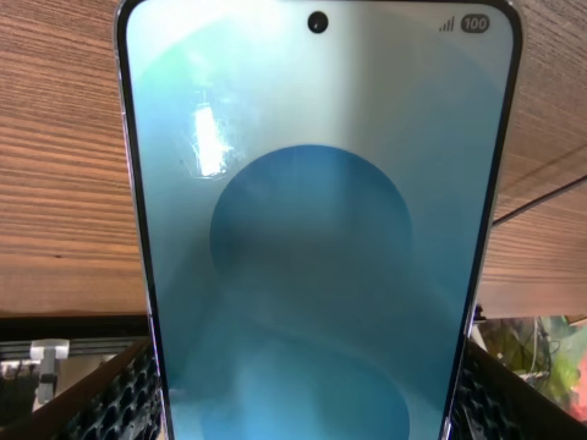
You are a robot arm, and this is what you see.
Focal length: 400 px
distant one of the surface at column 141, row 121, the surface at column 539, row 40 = surface at column 539, row 40
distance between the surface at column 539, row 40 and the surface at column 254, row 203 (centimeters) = 14.6
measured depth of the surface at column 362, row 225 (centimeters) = 7.6
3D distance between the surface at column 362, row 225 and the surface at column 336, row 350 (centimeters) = 2.9
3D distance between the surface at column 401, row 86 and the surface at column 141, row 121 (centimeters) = 4.6
